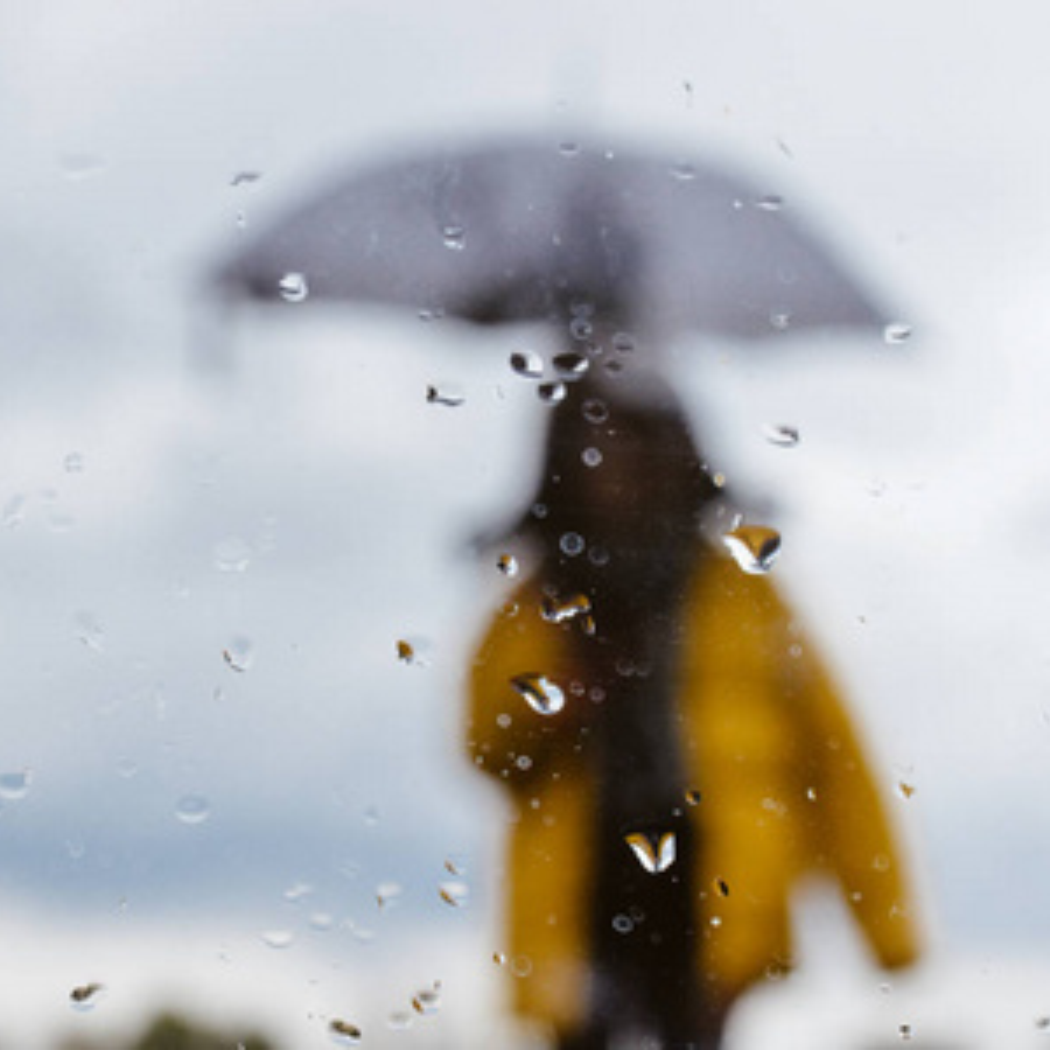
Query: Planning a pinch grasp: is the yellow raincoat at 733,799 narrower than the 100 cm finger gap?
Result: yes
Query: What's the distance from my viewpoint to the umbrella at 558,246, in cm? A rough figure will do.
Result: approx. 341 cm
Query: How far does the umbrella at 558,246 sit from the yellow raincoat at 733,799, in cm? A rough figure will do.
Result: approx. 80 cm
